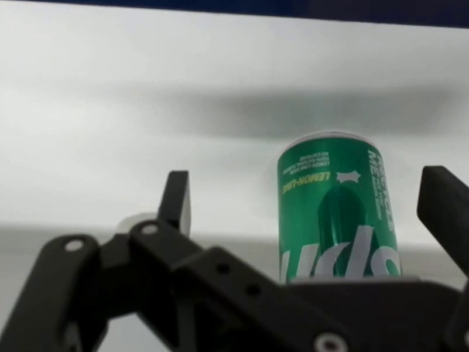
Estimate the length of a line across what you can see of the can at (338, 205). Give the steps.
Real size ≈ 5.7 cm
Edges: (278, 209), (390, 202)
Size in pixels = √((390 - 278)² + (209 - 202)²) = 112 px
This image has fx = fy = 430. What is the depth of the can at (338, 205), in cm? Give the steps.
Depth = focal length · real size / size in pixels = 430 · 5.7 / 112 = 21.9 cm
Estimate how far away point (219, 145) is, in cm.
23.8
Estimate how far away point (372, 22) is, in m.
0.167
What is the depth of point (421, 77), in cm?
18.9
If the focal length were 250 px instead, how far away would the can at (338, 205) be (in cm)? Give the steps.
Depth = focal length · real size / size in pixels = 250 · 5.7 / 112 = 12.7 cm
